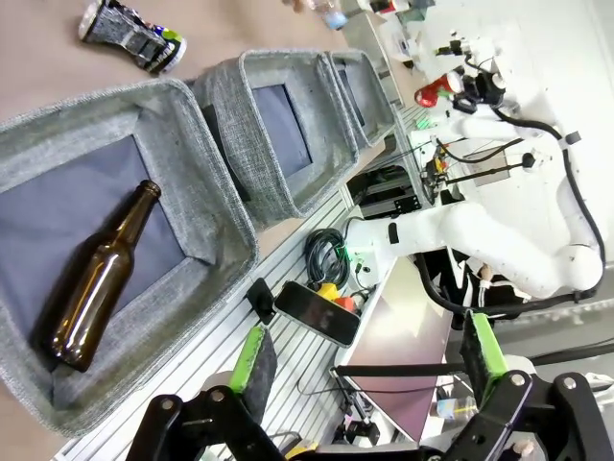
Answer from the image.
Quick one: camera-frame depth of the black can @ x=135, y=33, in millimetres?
roughly 310 millimetres
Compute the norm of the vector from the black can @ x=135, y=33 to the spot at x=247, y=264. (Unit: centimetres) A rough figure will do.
roughly 29 centimetres
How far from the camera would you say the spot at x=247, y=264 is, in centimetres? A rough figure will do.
roughly 38 centimetres
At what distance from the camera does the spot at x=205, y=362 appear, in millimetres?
roughly 551 millimetres
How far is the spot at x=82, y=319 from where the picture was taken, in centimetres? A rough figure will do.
roughly 24 centimetres
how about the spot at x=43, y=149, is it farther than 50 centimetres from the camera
no
